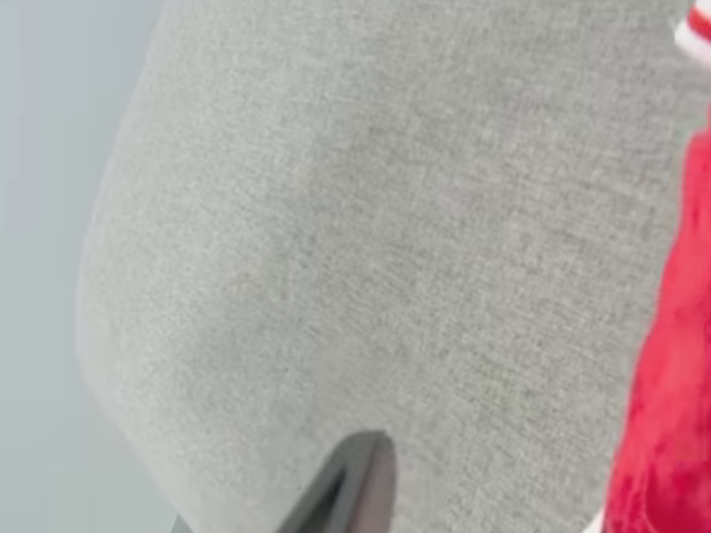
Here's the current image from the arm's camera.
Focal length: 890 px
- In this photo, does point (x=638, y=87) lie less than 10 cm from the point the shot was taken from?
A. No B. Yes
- A. No
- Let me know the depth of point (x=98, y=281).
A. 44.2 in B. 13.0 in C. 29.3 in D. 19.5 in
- D. 19.5 in
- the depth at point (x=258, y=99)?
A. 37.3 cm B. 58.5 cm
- A. 37.3 cm
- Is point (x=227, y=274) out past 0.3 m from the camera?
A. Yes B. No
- A. Yes
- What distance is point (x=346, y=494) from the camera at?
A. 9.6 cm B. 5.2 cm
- A. 9.6 cm
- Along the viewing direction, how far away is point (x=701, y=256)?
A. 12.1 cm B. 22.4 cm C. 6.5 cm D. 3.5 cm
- A. 12.1 cm
